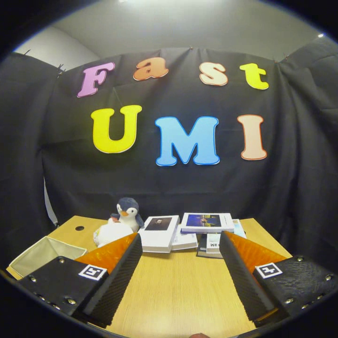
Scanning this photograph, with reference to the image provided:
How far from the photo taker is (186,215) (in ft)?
2.386

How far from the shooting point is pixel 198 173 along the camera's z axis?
854mm

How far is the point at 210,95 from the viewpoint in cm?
78.3

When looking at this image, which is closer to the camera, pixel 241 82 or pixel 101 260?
pixel 101 260

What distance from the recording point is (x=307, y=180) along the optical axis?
588 millimetres

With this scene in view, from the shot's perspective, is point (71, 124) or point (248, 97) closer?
point (248, 97)

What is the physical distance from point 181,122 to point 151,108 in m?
0.201

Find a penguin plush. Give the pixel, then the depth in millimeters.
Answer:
[128,212], 647 millimeters

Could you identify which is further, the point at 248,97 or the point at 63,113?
the point at 63,113

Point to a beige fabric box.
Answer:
[38,256]

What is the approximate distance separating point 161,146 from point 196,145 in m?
0.193

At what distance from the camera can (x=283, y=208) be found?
2.353 ft

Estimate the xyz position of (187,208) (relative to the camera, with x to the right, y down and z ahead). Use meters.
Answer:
(0.105, 0.274, 0.883)

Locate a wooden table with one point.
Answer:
(176,291)

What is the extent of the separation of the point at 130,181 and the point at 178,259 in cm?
57.2

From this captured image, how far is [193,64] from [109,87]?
0.569 m

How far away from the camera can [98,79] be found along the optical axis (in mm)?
831

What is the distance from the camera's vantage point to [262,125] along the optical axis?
0.761 metres

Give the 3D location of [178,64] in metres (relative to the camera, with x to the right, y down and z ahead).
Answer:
(0.047, -0.774, 0.772)

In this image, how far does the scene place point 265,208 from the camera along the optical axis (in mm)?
798
